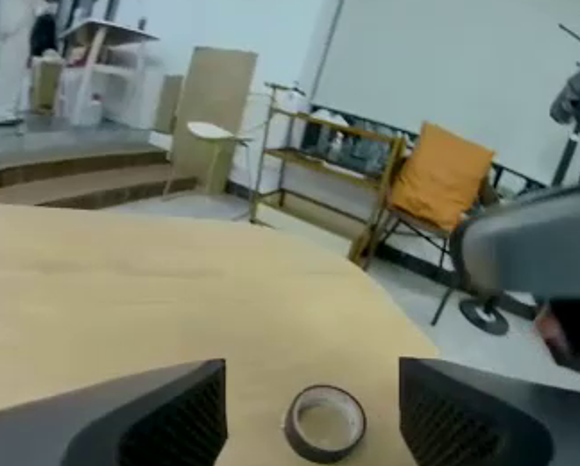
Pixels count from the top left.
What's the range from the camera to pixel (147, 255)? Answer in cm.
33.1
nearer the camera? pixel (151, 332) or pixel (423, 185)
pixel (151, 332)
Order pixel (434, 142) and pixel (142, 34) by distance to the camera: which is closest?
pixel (434, 142)
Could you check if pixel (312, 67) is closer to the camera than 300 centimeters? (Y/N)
Y
